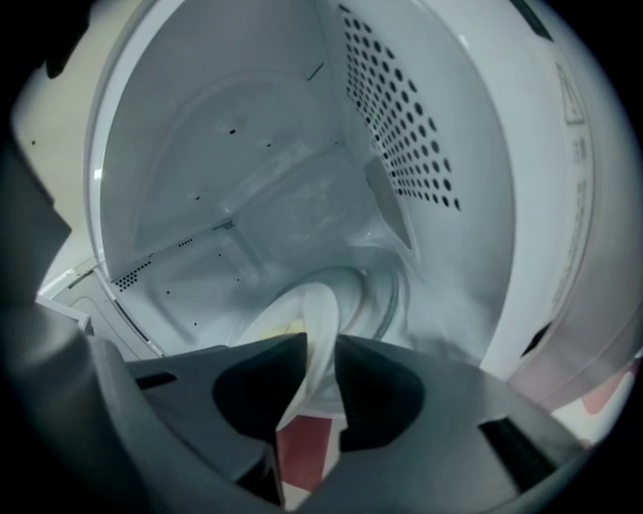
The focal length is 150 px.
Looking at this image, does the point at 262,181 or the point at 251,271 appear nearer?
the point at 262,181

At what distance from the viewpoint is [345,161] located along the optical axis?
0.746 feet

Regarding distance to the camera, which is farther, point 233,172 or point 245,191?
point 245,191

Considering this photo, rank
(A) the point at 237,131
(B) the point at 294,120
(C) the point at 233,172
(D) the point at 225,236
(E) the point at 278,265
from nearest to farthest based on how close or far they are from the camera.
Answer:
1. (A) the point at 237,131
2. (B) the point at 294,120
3. (C) the point at 233,172
4. (D) the point at 225,236
5. (E) the point at 278,265

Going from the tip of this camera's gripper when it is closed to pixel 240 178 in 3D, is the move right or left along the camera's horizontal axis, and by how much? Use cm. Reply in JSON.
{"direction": "left", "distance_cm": 10.6}

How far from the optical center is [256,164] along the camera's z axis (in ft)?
0.58

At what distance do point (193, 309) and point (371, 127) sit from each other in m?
0.31

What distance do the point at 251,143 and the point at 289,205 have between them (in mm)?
157

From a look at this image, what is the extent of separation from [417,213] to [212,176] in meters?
0.20

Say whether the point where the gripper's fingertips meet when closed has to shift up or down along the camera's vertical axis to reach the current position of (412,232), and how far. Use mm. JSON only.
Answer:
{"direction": "up", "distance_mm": 67}

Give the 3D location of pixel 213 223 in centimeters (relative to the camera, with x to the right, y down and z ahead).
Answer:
(-20.4, -6.4, 25.2)

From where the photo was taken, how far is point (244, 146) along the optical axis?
0.417 feet

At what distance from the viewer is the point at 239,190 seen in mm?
218

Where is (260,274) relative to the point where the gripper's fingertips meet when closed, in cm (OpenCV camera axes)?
(-13.3, -1.0, 23.5)

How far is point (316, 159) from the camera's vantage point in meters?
0.23

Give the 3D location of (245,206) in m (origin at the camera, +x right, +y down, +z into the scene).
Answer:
(-0.153, -0.104, 0.285)

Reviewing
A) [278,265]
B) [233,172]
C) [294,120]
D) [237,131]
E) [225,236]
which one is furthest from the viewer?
[278,265]

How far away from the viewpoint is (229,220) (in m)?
0.30

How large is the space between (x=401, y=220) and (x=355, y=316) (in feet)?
0.33

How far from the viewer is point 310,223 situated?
0.970 ft

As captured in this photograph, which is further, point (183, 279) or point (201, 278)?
point (201, 278)

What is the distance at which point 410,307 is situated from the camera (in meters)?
0.12

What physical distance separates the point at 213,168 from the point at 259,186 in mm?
116

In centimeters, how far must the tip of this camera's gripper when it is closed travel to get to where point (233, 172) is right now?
20.0

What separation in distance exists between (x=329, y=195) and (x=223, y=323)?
29.9cm

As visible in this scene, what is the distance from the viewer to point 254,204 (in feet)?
0.95

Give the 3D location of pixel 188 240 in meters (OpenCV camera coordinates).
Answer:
(-0.226, -0.028, 0.211)
